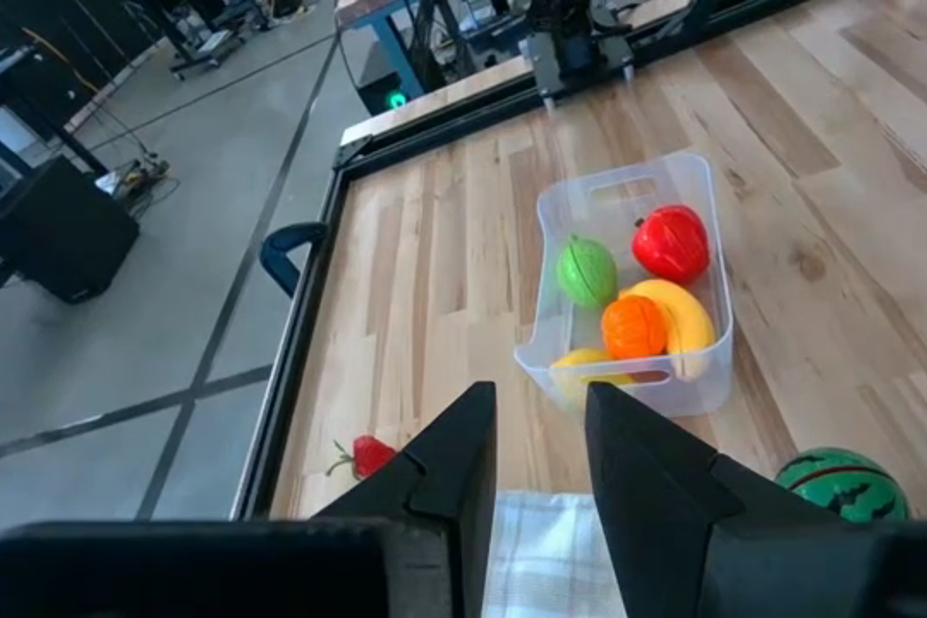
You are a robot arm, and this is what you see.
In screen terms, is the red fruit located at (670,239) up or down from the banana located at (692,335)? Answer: Up
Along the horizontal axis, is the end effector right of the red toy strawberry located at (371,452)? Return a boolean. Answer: True
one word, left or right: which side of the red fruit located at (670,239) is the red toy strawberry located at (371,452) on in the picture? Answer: Left
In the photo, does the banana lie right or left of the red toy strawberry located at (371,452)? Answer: Right
